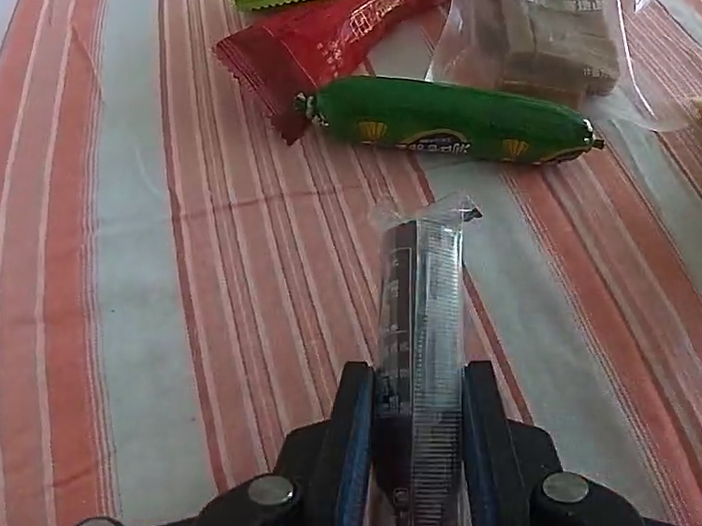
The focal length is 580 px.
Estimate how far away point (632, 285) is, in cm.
18.1
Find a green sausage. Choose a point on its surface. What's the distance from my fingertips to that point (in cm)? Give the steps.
Where the fingertips would meet: pixel (413, 383), depth: about 13.1 cm
Green sausage: pixel (415, 114), depth: about 18.8 cm
Ahead = object depth - fingertip depth = 18.8 - 13.1 = 5.7 cm
Right of the fingertips: about 0.1 cm
Down from the fingertips: about -7.4 cm
Straight-line distance = sqrt(ahead^2 + right^2 + down^2) = sqrt(5.7^2 + 0.1^2 + (-7.4)^2) = 9.3 cm
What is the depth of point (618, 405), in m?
0.15
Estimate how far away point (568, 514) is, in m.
0.07
